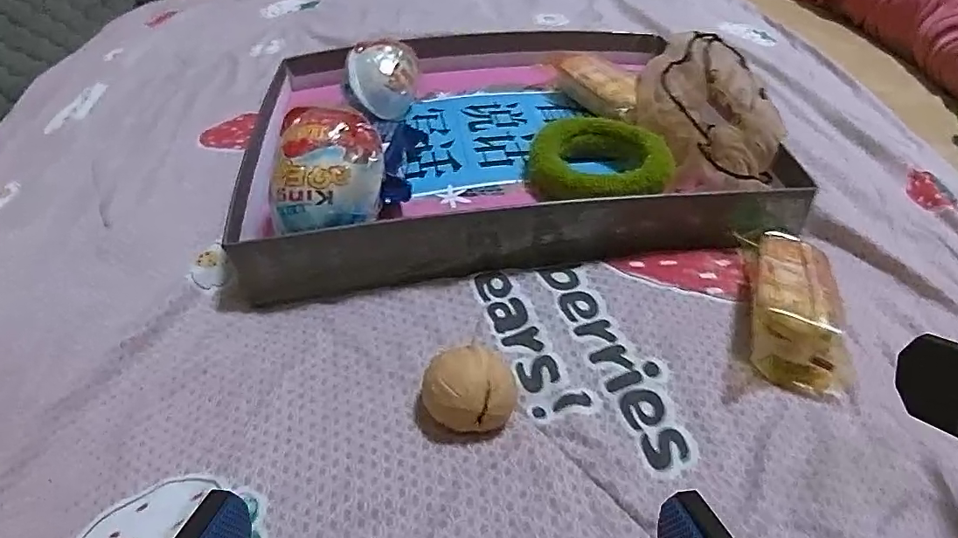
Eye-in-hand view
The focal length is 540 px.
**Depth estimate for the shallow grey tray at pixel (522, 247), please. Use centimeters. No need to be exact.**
About 24 cm.

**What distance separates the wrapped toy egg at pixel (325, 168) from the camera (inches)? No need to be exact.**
It's 9 in away.

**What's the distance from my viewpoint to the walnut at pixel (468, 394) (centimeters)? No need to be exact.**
Approximately 18 cm.

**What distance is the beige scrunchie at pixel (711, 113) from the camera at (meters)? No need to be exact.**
Around 0.27 m.

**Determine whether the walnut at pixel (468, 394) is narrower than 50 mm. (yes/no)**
Yes

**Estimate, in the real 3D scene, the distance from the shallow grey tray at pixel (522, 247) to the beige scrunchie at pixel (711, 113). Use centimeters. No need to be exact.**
Around 15 cm, point to point.

